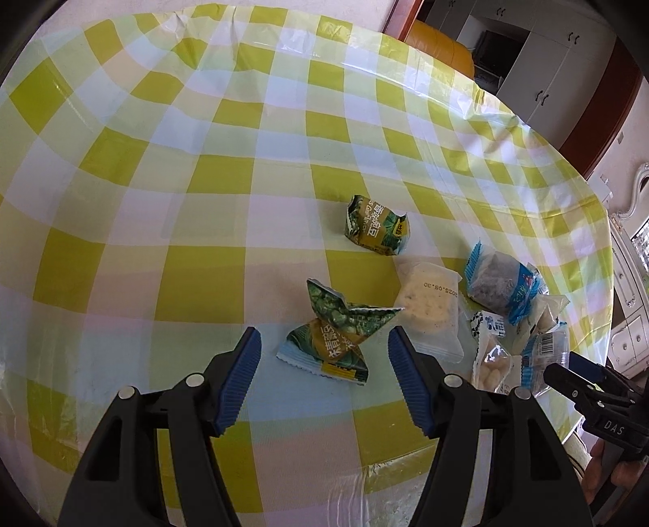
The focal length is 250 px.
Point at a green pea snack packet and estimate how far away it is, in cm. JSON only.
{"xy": [375, 227], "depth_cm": 18.2}
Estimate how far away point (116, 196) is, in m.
0.144
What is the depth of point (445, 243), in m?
0.232
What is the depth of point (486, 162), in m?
0.367
